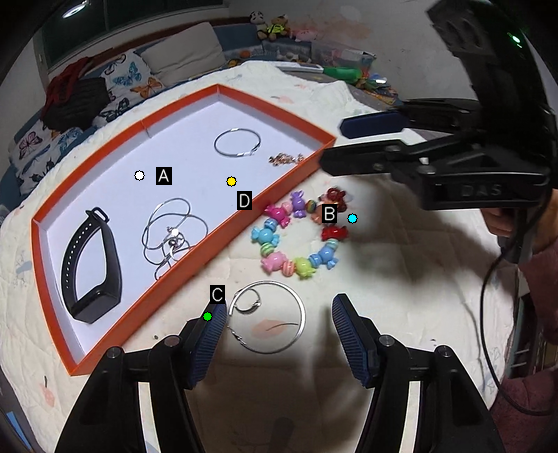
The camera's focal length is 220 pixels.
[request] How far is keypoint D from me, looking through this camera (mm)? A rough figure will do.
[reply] 175 millimeters.
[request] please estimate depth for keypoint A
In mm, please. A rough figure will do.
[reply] 173 millimeters.
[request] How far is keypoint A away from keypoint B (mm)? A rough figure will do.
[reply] 206 millimeters.
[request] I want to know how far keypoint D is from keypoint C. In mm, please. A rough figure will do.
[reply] 119 millimeters.
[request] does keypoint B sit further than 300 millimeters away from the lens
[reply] No.
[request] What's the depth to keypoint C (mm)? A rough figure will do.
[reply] 93 millimeters.
